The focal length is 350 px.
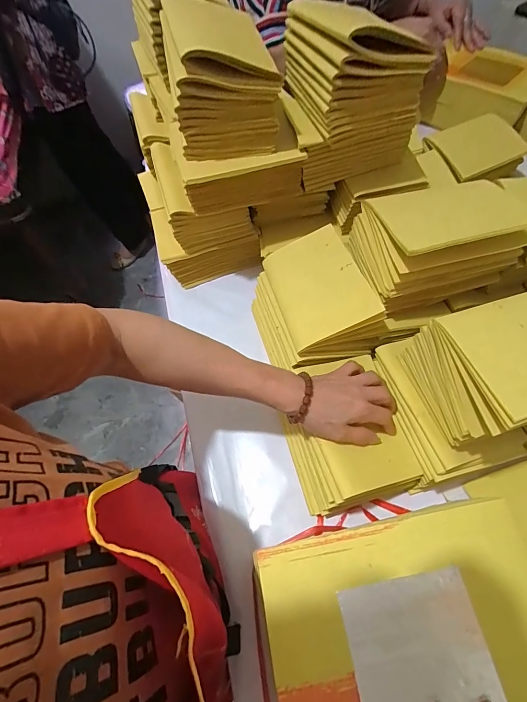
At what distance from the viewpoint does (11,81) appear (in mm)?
1080

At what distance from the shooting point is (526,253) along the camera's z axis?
40.4cm

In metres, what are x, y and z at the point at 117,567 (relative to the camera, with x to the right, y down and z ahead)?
(-0.083, 0.124, 0.197)

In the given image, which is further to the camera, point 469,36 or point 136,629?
point 469,36

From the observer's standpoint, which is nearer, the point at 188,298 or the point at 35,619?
the point at 35,619

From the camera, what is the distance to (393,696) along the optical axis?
0.25 meters

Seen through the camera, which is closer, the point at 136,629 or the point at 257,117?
the point at 136,629

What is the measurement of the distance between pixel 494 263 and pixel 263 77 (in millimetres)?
335

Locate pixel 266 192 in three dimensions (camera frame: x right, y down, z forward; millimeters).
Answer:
(5, -226, 495)

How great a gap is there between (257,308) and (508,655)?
1.483ft

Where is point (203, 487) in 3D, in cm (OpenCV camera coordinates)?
(-7.7, 17.8, 44.9)

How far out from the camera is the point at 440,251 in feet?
1.20

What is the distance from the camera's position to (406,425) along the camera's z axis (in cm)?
40.8

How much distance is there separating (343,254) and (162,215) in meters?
0.36

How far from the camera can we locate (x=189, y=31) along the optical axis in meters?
0.48

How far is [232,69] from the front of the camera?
0.37 metres

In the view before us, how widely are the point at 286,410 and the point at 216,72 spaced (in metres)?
0.36

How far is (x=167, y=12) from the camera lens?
1.467 feet

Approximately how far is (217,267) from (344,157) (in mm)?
261

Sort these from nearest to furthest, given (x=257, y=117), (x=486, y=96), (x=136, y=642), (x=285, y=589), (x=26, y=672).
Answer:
(x=26, y=672) < (x=136, y=642) < (x=285, y=589) < (x=257, y=117) < (x=486, y=96)

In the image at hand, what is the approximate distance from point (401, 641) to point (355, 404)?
0.20 m

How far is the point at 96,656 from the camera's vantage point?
167 mm

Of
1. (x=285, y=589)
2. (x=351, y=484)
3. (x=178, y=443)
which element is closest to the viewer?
(x=285, y=589)
